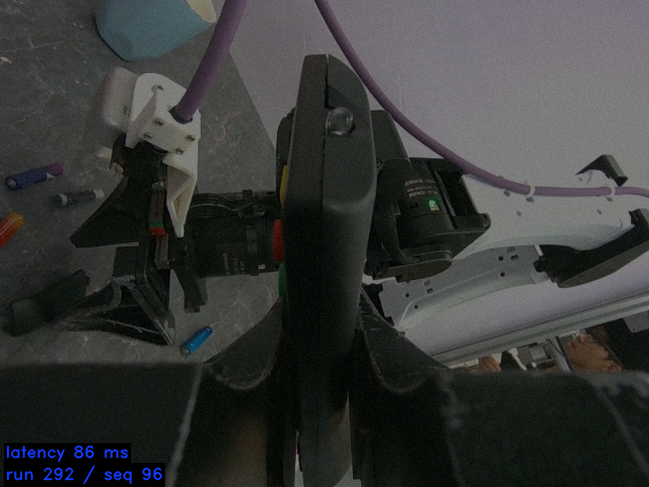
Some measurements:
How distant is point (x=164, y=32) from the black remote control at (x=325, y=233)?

46.7 centimetres

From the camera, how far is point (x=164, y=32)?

42.7 centimetres

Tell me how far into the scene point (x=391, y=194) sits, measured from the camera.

23.4 centimetres

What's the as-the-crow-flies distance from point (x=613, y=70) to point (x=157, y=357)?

82.7 centimetres

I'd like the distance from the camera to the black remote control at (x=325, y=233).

6.0 centimetres

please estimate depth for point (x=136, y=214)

27.9 centimetres

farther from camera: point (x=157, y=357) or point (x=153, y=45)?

point (x=153, y=45)

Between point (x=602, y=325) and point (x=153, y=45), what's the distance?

104.4 centimetres

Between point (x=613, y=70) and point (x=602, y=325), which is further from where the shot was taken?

point (x=602, y=325)

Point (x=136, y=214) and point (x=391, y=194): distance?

17.9 centimetres

